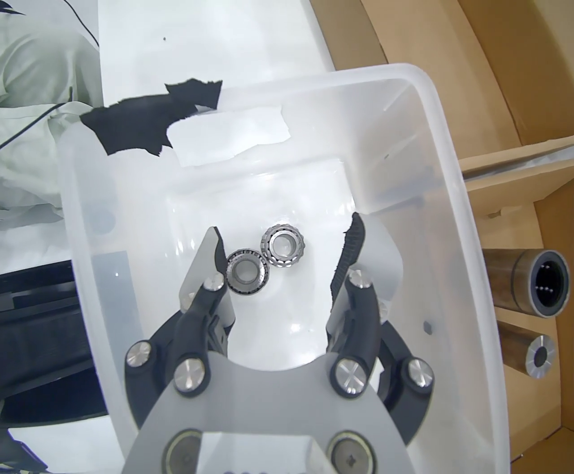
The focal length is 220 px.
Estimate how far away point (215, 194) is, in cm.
19.3
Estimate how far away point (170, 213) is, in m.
0.189
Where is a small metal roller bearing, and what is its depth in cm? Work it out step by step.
Pixel: (281, 242)
Opposite edges: (261, 245), (304, 245)
Size in pixels = 304 - 261 = 43 px
Actual size: about 3.7 cm
Depth = focal length * actual size / size in pixels = 220 * 3.7 / 43 = 18.9 cm
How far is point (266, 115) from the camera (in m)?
0.119
